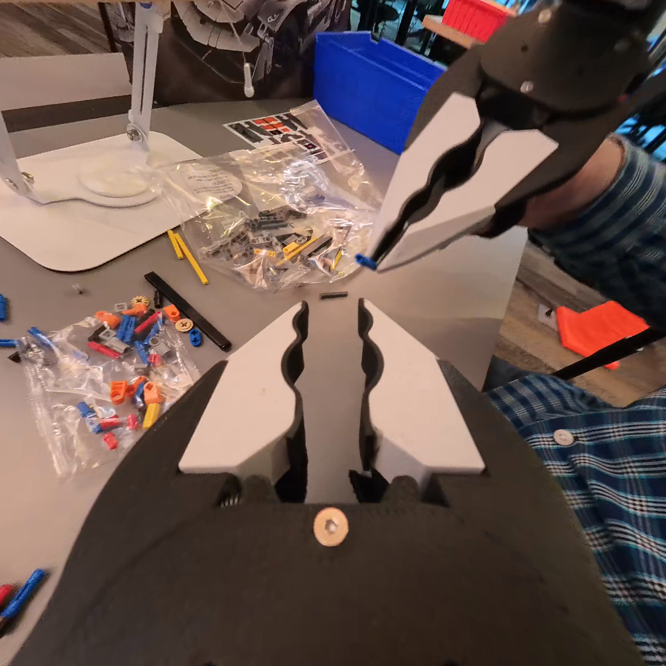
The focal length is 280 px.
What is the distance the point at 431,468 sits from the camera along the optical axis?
0.062m

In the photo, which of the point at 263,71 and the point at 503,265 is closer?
the point at 503,265

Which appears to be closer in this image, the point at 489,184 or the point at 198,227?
the point at 489,184

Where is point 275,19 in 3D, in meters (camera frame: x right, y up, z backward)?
(-0.091, 0.499, -0.445)

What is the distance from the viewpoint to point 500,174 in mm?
139

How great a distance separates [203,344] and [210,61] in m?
0.474

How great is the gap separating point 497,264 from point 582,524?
0.331m

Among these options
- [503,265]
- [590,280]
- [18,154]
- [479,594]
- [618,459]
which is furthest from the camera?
[503,265]

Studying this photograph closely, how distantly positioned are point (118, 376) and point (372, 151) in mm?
532

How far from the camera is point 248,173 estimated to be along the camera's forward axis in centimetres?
32.0

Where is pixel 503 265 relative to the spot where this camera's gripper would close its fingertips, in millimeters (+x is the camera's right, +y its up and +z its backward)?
(250, 83, -257)

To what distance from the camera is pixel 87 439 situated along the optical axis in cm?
17.4

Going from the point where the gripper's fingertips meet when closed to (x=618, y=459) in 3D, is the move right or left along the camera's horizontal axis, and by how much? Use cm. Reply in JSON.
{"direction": "right", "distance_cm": 19.0}

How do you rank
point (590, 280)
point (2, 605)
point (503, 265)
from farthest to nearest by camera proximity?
point (503, 265), point (590, 280), point (2, 605)

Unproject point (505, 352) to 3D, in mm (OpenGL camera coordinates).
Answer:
(817, -94, -1323)

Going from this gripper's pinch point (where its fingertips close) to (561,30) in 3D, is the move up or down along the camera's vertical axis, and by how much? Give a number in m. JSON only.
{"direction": "up", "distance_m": 0.136}

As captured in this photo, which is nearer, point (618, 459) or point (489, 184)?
point (489, 184)

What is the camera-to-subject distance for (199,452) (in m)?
0.065

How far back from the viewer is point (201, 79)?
43.4 centimetres

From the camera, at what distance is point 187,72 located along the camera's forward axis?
1.369ft

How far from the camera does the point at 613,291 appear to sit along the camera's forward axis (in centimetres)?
25.9

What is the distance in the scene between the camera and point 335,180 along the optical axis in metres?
0.424

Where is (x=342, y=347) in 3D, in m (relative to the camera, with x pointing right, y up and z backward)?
(0.009, -0.013, -0.262)

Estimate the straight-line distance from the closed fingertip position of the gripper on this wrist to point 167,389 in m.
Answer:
0.143

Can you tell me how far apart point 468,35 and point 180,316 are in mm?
1837

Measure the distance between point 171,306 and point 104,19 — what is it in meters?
2.106
